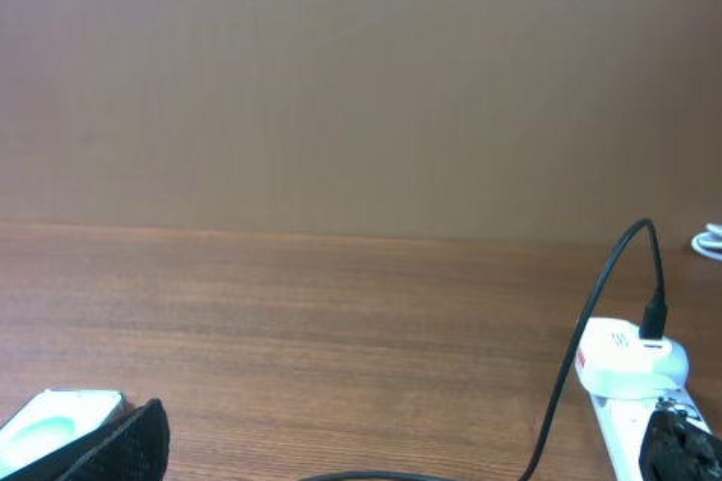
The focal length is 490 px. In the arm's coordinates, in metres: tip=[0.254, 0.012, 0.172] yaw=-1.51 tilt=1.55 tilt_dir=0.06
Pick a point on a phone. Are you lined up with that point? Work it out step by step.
Phone: pixel (65, 413)
Spot straight below the gripper: below the image
Error right in the image ≈ -0.238 m
Error up in the image ≈ 0.187 m
Image right, in the arm's axes = (cos(yaw), sin(yaw)) = (cos(-1.51), sin(-1.51)) = (0.061, -0.998)
Image up, in the arm's axes = (-sin(yaw), cos(yaw)) = (0.998, 0.061)
Move = error right × image right + error up × image up = -0.238 × (0.061, -0.998) + 0.187 × (0.998, 0.061) = (0.172, 0.249) m
Goal = tip + move = (0.254, 0.012) + (0.172, 0.249) = (0.426, 0.261) m
Length of the move = √(0.172² + 0.249²) = 0.303 m
Lined up (within 0.02 m)? 0.303 ≥ 0.02, so no
